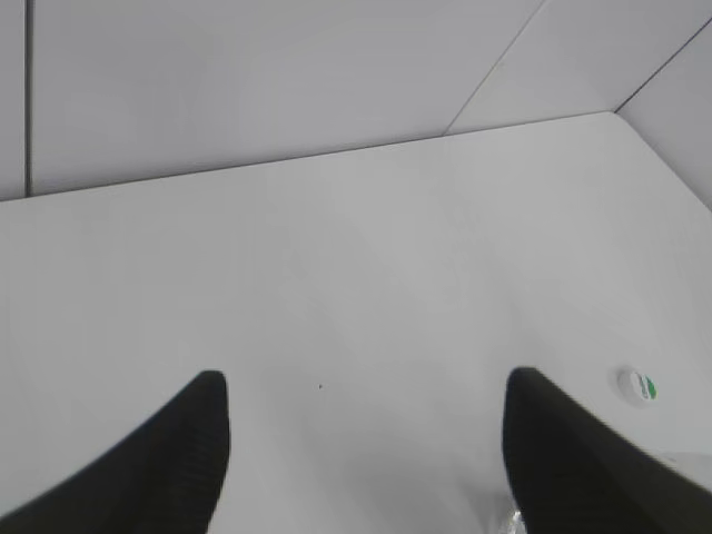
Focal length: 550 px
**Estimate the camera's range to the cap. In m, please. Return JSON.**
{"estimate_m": 0.485}

